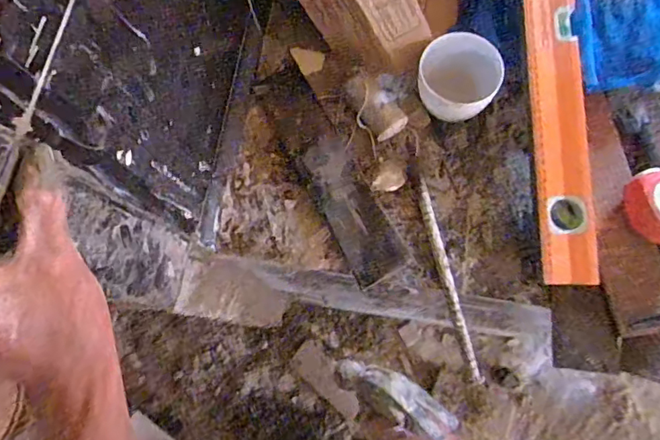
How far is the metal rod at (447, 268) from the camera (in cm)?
57.6
